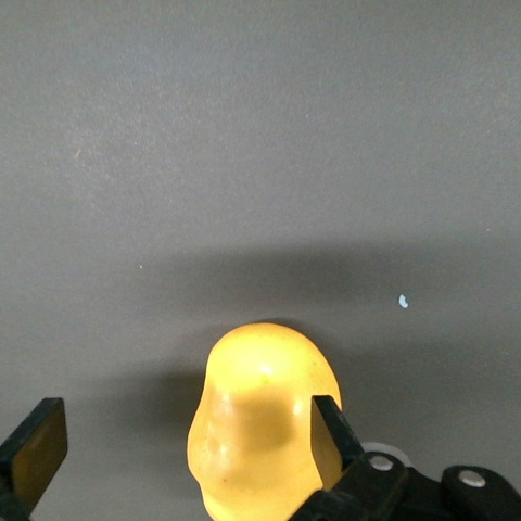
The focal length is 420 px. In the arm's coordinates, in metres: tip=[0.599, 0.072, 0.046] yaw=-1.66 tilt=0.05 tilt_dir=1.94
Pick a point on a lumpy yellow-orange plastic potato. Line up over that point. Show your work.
Lumpy yellow-orange plastic potato: pixel (252, 466)
Spot straight below the gripper: (200, 375)
Gap right in the picture ≈ 0.025 m
Gap up in the picture ≈ -0.021 m
Picture right, in the arm's axes = (cos(yaw), sin(yaw)) = (cos(-1.66), sin(-1.66)) = (-0.089, -0.996)
Picture up, in the arm's axes = (-sin(yaw), cos(yaw)) = (0.996, -0.089)
Move = gap right * picture right + gap up * picture up = 0.025 * (-0.089, -0.996) + (-0.021) * (0.996, -0.089) = (-0.023, -0.023) m
New position = tip + move = (0.599, 0.072) + (-0.023, -0.023) = (0.576, 0.049) m
Distance to move = sqrt((-0.023)^2 + (-0.023)^2) = 0.033 m
Lined up to begin with (within 0.02 m)? 0.033 >= 0.02, so no
